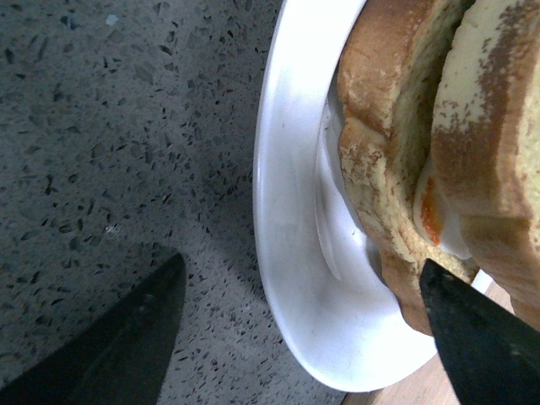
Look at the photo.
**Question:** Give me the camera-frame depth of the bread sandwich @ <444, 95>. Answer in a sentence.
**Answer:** The depth is 77 mm.

